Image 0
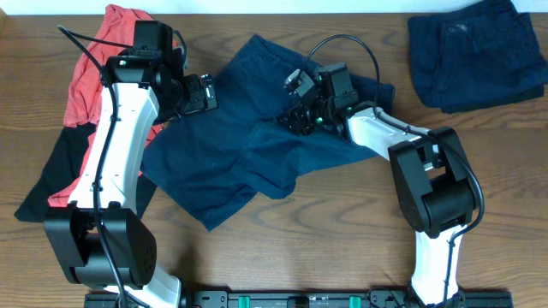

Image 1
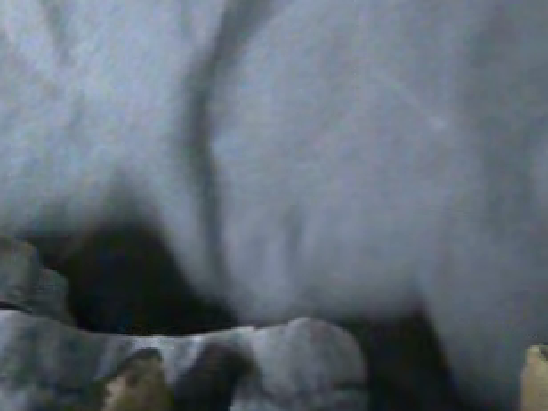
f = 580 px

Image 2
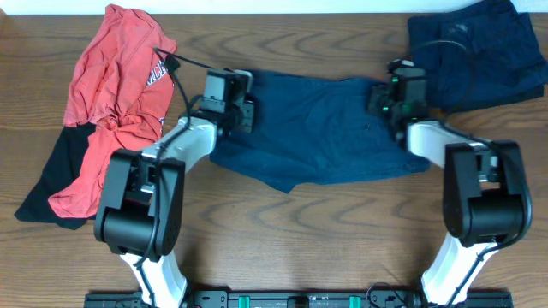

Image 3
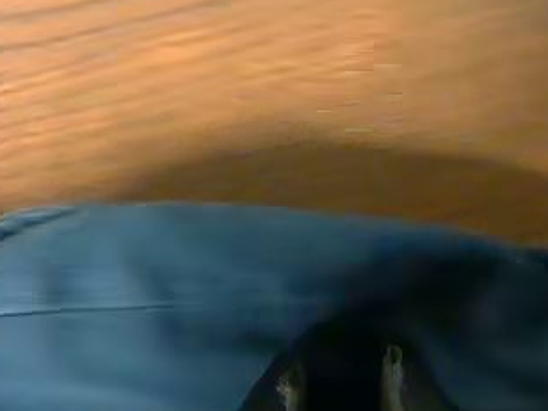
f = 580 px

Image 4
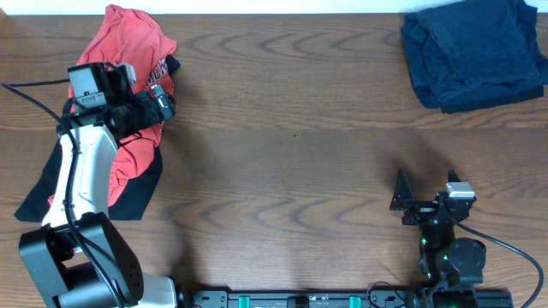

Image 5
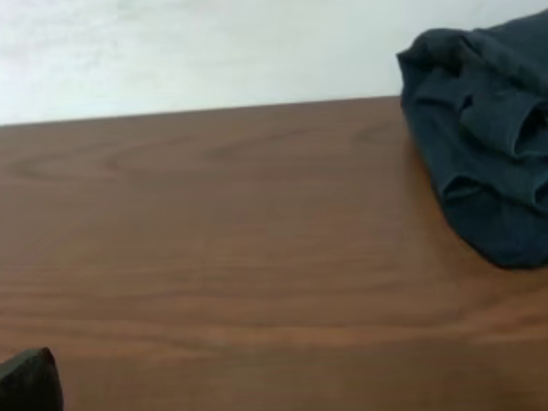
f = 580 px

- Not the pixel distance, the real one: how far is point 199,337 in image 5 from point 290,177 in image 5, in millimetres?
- 183 millimetres
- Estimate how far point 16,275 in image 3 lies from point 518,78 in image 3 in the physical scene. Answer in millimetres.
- 136 millimetres
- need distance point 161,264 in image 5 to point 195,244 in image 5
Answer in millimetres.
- 28 millimetres
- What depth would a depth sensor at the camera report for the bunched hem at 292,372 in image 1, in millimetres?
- 100 millimetres
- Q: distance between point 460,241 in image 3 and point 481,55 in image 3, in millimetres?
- 48 millimetres
